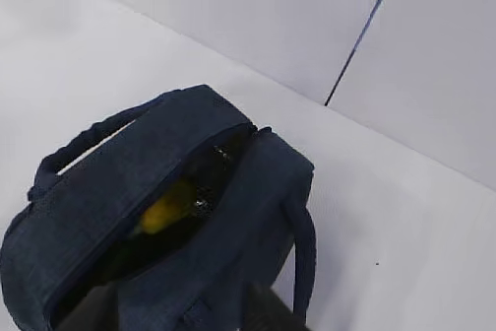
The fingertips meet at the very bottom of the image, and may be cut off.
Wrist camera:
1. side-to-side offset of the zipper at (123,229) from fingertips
left by 3.3 centimetres
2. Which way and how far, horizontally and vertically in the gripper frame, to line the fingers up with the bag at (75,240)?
left by 6.2 centimetres and down by 6.8 centimetres
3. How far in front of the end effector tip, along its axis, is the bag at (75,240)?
17.3 centimetres
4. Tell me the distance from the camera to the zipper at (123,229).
31.4 centimetres
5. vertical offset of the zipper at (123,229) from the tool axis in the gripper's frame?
down by 6.5 centimetres
